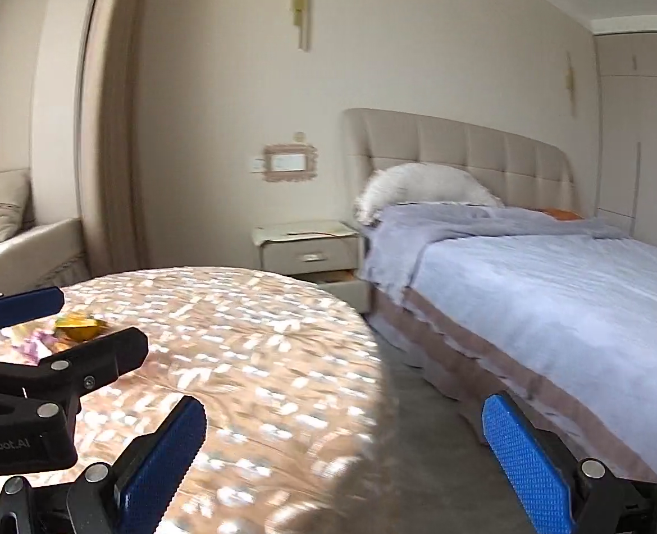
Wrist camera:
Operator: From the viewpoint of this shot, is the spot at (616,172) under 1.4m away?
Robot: no
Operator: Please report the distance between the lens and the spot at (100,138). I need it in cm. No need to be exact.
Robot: Estimated at 102cm.
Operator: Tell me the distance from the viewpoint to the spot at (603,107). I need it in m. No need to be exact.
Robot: 2.21m or so.
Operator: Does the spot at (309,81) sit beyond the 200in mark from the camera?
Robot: no
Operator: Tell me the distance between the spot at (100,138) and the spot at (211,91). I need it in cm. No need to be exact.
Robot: roughly 68cm
